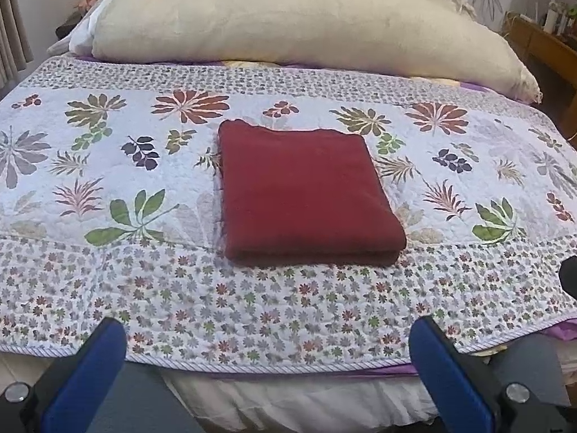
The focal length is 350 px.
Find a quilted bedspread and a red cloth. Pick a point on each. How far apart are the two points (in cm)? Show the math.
Quilted bedspread: at (76, 210), depth ~ 43.5 cm
Red cloth: at (301, 195), depth ~ 45.1 cm
Offset in the image plane ~ 31.4 cm
Depth offset = 45.1 - 43.5 = 1.6 cm
Total distance = sqrt(offset in the image plane**2 + depth offset**2) = sqrt(31.4**2 + 1.6**2) = 31.4 cm
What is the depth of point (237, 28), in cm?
81.8
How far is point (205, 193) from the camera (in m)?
0.480
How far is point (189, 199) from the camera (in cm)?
46.7
